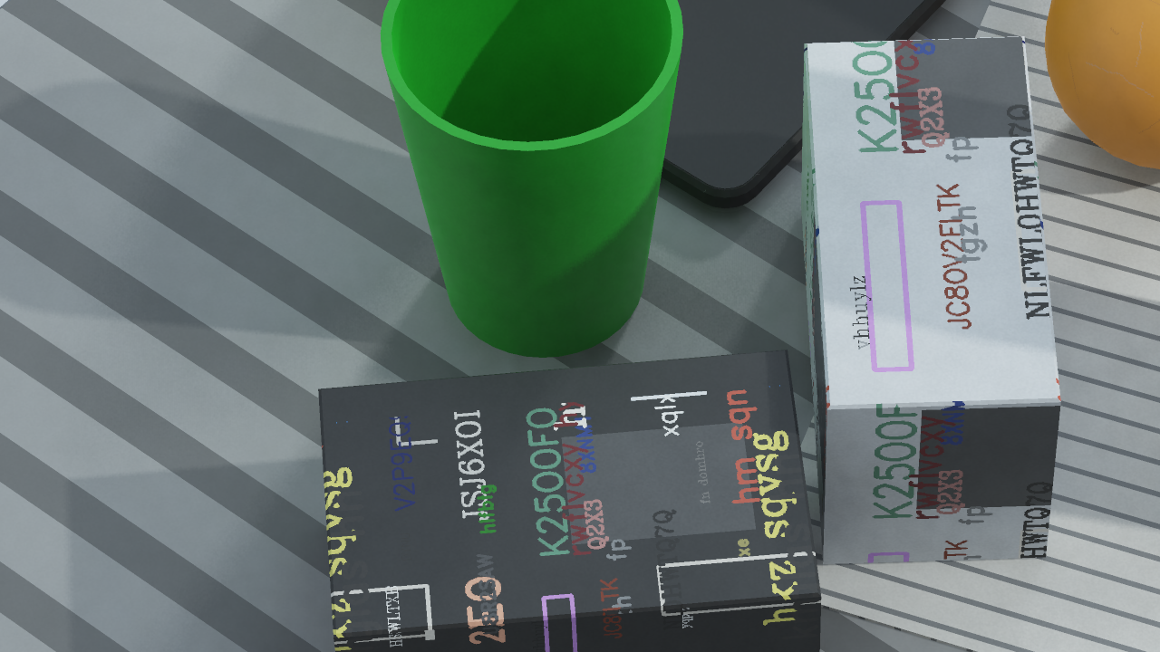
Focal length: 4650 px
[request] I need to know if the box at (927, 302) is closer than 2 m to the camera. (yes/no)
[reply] Yes
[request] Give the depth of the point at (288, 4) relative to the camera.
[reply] 1.4 m
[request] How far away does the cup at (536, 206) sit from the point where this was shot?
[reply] 1.2 m
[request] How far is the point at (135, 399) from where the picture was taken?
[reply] 1.3 m
